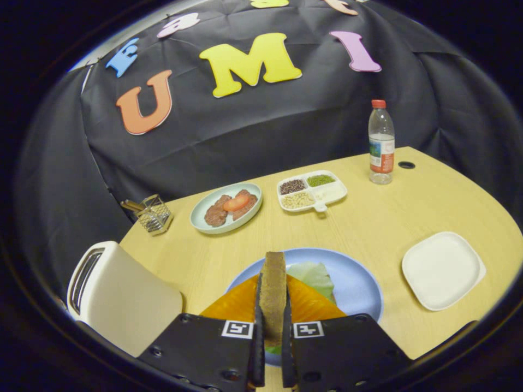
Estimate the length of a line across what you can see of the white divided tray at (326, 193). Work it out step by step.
Actual size ≈ 16.7 cm
Edges: (278, 199), (344, 186)
Size in the image = √((344 - 278)² + (199 - 186)²) = 67 px
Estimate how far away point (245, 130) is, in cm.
62.7
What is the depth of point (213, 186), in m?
0.731
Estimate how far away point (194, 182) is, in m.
0.706
